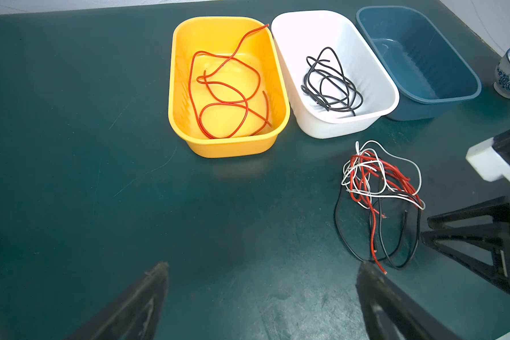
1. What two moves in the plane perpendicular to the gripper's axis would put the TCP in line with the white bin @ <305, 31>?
3.9 in to the right; 5.6 in up.
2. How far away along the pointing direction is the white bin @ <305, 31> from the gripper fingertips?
16.1 in.
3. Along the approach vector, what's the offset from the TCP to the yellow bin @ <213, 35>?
14.3 in.
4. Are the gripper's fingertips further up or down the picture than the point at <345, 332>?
Up.
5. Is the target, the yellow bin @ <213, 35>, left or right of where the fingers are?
Left.
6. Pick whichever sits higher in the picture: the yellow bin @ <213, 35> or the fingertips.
The yellow bin @ <213, 35>.
